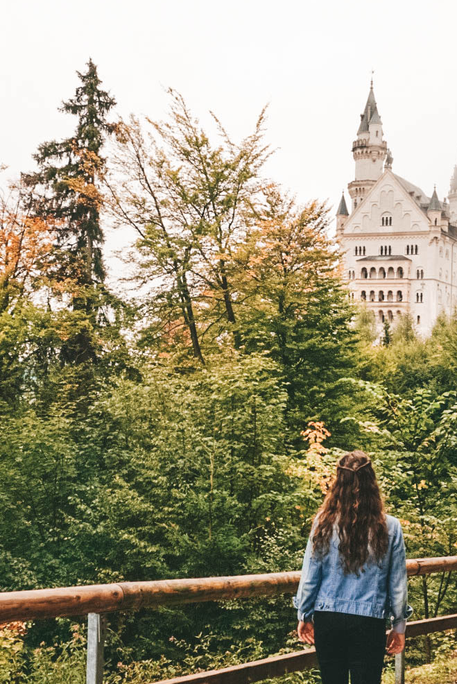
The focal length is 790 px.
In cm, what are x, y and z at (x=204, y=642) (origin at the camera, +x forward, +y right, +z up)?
(1144, -35, -423)

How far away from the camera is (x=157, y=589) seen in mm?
3915

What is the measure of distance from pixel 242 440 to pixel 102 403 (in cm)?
329

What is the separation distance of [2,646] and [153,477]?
196 inches

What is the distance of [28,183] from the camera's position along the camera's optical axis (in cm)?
2890

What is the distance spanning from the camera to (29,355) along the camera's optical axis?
985 inches

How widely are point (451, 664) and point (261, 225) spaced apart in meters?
18.0

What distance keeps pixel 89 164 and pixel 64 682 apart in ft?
64.4

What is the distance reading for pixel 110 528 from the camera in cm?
1415

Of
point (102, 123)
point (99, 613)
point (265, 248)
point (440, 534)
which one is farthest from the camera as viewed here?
point (102, 123)

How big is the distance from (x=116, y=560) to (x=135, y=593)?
1102 cm

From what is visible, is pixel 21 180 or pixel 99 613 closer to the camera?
pixel 99 613

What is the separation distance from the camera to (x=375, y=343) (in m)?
63.7

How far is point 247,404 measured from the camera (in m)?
15.6

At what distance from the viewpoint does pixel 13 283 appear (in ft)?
81.2

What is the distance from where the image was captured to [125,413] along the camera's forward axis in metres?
16.4

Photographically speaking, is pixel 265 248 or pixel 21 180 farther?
pixel 21 180

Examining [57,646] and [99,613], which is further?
[57,646]

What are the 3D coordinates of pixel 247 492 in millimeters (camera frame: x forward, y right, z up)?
(14769, 353, -2763)

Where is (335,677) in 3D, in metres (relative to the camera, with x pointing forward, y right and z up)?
(3.58, 0.47, -1.47)

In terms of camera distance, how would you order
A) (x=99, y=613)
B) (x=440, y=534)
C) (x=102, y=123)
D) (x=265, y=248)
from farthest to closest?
1. (x=102, y=123)
2. (x=265, y=248)
3. (x=440, y=534)
4. (x=99, y=613)

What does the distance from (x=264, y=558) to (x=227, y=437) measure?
9.32 feet

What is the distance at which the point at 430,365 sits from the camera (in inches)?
1764
